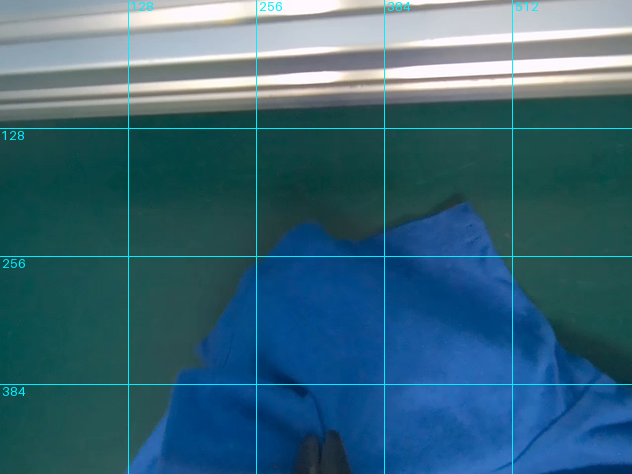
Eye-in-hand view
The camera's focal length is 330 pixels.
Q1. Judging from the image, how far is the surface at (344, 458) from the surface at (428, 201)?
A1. 5.3 inches

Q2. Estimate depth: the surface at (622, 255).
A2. 6.4 inches

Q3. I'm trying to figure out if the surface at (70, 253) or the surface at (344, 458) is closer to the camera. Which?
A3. the surface at (344, 458)

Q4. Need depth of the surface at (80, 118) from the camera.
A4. 8.7 inches

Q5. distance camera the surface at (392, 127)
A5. 7.5 inches

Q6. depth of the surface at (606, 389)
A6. 5.5 inches

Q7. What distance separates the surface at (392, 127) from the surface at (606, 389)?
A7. 6.0 inches

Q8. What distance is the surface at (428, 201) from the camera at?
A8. 7.1 inches

